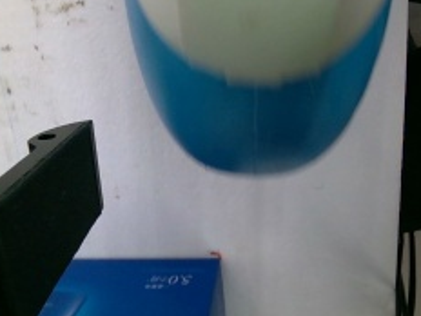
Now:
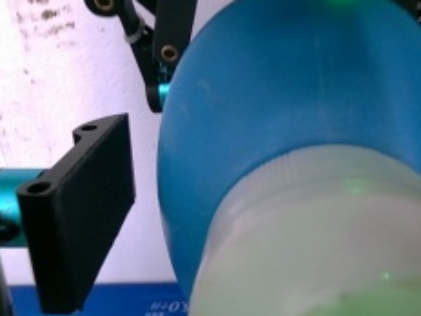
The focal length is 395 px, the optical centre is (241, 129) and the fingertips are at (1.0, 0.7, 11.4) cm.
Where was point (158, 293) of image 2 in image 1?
[157, 267]
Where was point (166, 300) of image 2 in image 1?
[165, 274]
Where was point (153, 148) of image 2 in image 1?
[156, 124]
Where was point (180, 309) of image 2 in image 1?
[179, 282]
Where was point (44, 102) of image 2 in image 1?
[53, 78]
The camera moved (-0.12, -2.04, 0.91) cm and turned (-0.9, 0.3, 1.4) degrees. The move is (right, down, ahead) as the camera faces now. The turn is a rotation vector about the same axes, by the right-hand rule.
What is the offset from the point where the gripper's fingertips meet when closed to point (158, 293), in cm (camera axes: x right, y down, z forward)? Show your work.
Same point in image 1: (157, 267)
Lens distortion: small
Without the rotation = (157, 267) rotated by (0.9, -0.3, -1.4) degrees = (159, 262)
Disparity in y = 262 - 293 = -31 px
Pixels from centre = 262 - 129 = 133 px
Depth = (focal length * move down - pixels from centre * move ahead) / disparity = (395 * (-2.04) - 133 * 0.91) / (-31) = (-805.8 - 121.03) / (-31) = -926.83 / (-31) = 29.9 cm
Right of the camera = (x - centre x) * depth / focal length = (158 - 241) * 29.9 / 395 = -6.3 cm
Down from the camera = (y - centre y) * depth / focal length = (293 - 129) * 29.9 / 395 = 12.4 cm
From the fingertips = (right, down, depth) - fingertips = (-6.3, 12.4, 29.9) - (1.0, 0.7, 11.4) = (-7.3, 11.7, 18.5) cm
Between the fingers? no
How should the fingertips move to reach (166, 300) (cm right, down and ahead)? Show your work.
Same point in image 1: (165, 274)
Lens distortion: small
Without the rotation = (165, 274) rotated by (0.9, -0.3, -1.4) degrees = (167, 269)
Disparity in y = 269 - 300 = -31 px
Pixels from centre = 269 - 129 = 140 px
Depth = (focal length * move down - pixels from centre * move ahead) / disparity = (395 * (-2.04) - 140 * 0.91) / (-31) = (-805.8 - 127.4) / (-31) = -933.2 / (-31) = 30.1 cm
Right of the camera = (x - centre x) * depth / focal length = (166 - 241) * 30.1 / 395 = -5.7 cm
Down from the camera = (y - centre y) * depth / focal length = (300 - 129) * 30.1 / 395 = 13.0 cm
From the fingertips = (right, down, depth) - fingertips = (-5.7, 13.0, 30.1) - (1.0, 0.7, 11.4) = (-6.7, 12.3, 18.7) cm
Between the fingers? no
